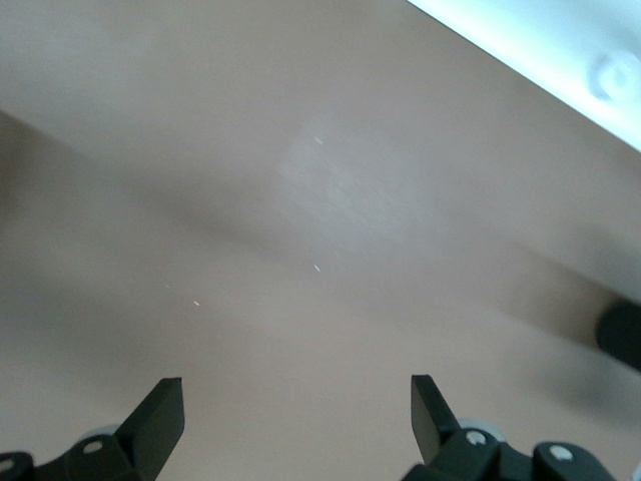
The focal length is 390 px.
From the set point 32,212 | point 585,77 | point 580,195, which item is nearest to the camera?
point 32,212

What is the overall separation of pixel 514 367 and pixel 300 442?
1.135 ft

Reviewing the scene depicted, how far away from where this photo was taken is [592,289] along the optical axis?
1.921 feet

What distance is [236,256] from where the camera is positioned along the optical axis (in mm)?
527

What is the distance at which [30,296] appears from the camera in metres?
0.507

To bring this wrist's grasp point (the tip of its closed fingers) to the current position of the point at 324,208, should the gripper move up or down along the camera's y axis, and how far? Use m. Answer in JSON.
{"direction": "up", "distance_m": 0.105}

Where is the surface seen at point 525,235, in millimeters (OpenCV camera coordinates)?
(296, -9, 563)

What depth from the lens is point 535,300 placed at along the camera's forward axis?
58.1 centimetres

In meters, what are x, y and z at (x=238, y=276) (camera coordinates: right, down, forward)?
(-0.115, 0.046, 0.531)

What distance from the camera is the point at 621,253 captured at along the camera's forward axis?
0.580m

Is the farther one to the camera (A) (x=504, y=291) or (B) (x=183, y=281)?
(A) (x=504, y=291)

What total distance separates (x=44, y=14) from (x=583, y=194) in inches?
29.43

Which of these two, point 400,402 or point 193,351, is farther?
point 400,402

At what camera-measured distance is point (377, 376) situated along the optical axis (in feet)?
1.886

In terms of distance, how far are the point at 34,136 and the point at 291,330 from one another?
413 mm

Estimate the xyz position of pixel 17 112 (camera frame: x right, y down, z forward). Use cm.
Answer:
(-37.6, -15.9, 47.2)

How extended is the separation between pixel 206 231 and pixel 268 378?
0.227 meters

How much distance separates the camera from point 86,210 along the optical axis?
0.498m

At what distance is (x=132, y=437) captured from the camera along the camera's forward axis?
113mm

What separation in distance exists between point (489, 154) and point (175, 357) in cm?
52.1

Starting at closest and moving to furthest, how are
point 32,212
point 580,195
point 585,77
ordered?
point 32,212 < point 585,77 < point 580,195

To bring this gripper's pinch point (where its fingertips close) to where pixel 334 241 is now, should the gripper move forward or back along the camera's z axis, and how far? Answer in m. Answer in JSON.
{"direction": "forward", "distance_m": 0.373}

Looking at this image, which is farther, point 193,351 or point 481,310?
point 481,310

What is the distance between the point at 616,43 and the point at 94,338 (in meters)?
0.813

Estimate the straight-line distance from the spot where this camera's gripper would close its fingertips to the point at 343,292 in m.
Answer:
0.388

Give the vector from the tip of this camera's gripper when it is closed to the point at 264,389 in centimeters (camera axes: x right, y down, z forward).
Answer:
(-7.3, 15.3, 39.6)

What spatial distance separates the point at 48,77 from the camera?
0.470m
